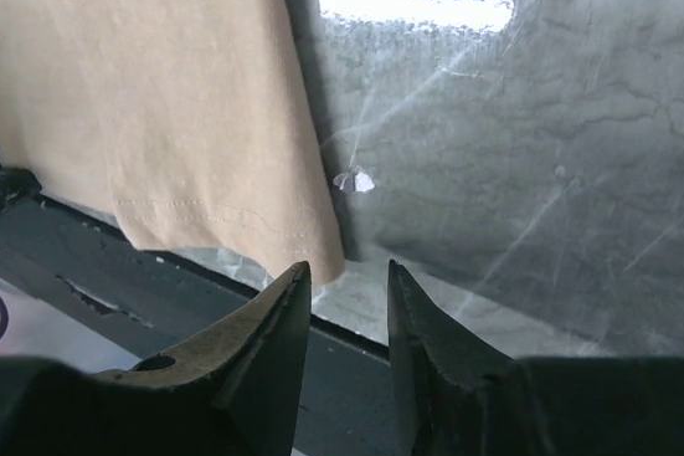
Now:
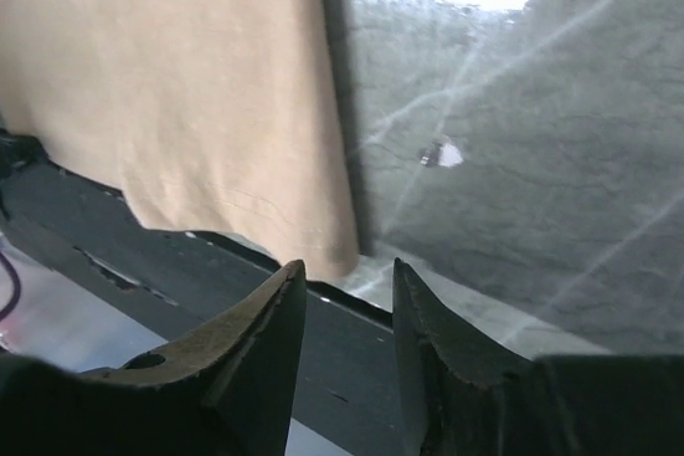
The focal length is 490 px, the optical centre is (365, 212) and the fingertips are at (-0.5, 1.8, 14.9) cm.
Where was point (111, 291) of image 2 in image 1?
[91, 316]
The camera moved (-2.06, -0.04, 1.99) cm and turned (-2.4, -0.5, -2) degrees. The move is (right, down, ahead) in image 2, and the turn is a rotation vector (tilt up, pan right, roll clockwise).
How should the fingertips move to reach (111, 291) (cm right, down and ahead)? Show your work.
In image 1: (91, 316)
Lens distortion: small
With the camera's turn undone = (91, 316) rotated by (2.4, 0.5, 2) degrees = (96, 285)
Disparity in x = 96 − 111 = -15 px
Pixels from centre = 96 − 365 = -269 px
Depth = (focal length × move right − pixels from centre × move ahead) ÷ disparity = (490 × (-2.06) − (-269) × 1.99) ÷ (-15) = (-1009.4 − (-535.31)) ÷ (-15) = -474.09 ÷ (-15) = 31.6 cm
Right of the camera ≈ -16.5 cm
Down from the camera ≈ 5.2 cm
From the fingertips = (right, down, depth) − fingertips = (-16.5, 5.2, 31.6) − (-0.5, 1.8, 14.9) = (-16.0, 3.4, 16.7) cm
Between the fingers? no
